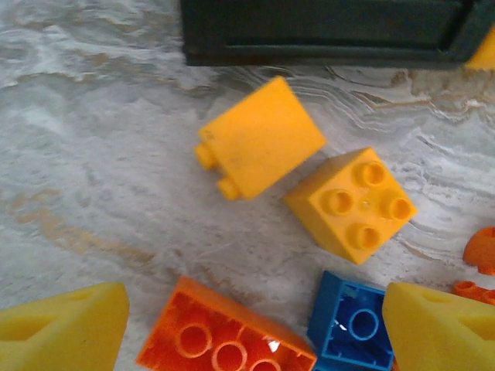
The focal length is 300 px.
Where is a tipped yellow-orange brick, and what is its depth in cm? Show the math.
Pixel: (259, 139)
Endpoints: (217, 169), (304, 109)
Apparent size = √((304 − 217)² + (169 − 109)²) = 106 px
True size ≈ 4.0 cm
Depth = focal length × true size / apparent size = 300 × 4.0 / 106 = 11.3 cm
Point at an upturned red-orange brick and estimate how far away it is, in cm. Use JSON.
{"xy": [228, 336], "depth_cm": 12.1}
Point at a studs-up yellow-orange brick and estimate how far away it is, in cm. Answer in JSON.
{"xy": [352, 202], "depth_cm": 10.6}
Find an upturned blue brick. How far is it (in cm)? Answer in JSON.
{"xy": [348, 325], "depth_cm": 12.7}
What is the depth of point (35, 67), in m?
0.130
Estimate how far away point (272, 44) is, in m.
0.114
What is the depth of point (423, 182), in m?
0.157
